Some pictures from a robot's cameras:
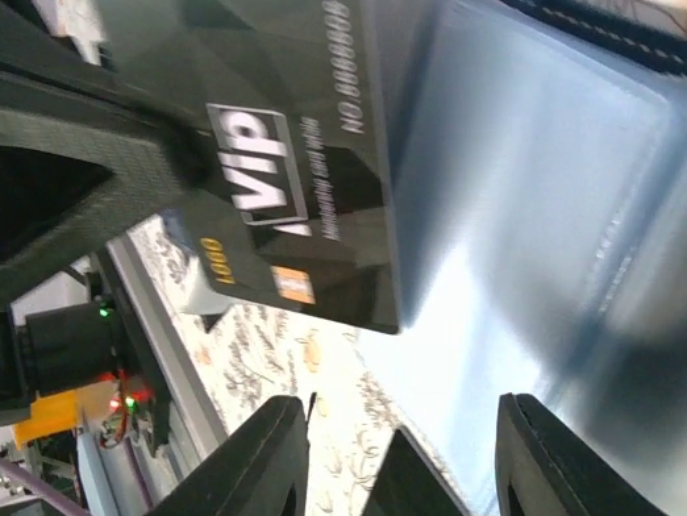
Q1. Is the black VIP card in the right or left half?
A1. left

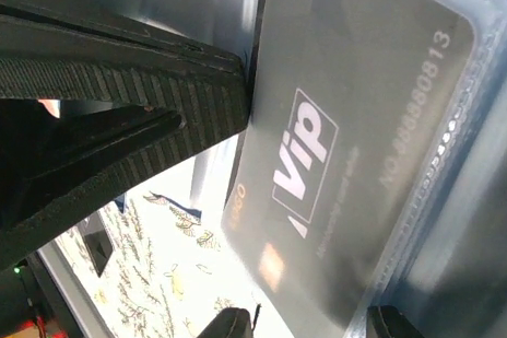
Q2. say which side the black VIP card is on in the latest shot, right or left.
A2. right

